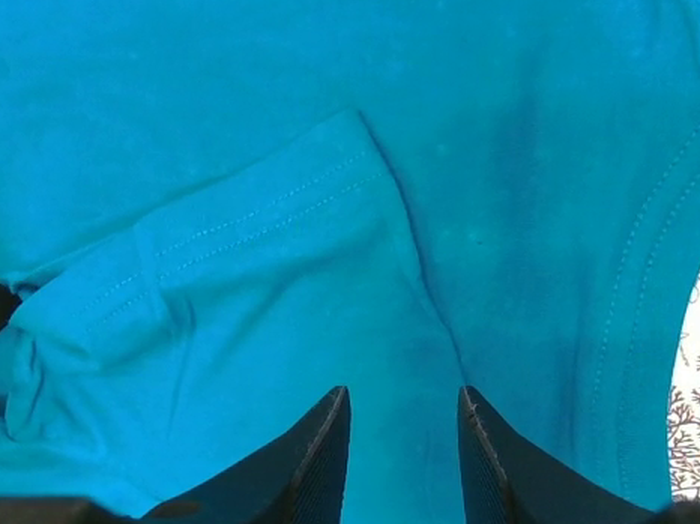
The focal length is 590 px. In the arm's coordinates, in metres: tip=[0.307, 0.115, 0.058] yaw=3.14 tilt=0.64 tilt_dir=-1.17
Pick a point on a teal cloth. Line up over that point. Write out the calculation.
Teal cloth: pixel (262, 182)
Going straight down, the gripper lands at: (441, 346)
Offset right in the image ≈ -0.055 m
Offset up in the image ≈ 0.051 m
Image right, in the arm's axes = (cos(yaw), sin(yaw)) = (cos(3.14), sin(3.14)) = (-1.000, 0.002)
Image up, in the arm's axes = (-sin(yaw), cos(yaw)) = (-0.002, -1.000)
Move = offset right · image right + offset up · image up = -0.055 · (-1.000, 0.002) + 0.051 · (-0.002, -1.000) = (0.055, -0.051) m
Target = tip + move = (0.307, 0.115) + (0.055, -0.051) = (0.362, 0.064) m
Distance to move = √(0.055² + (-0.051)²) = 0.075 m
Lined up before the move (within 0.02 m)? 0.075 ≥ 0.02, so no
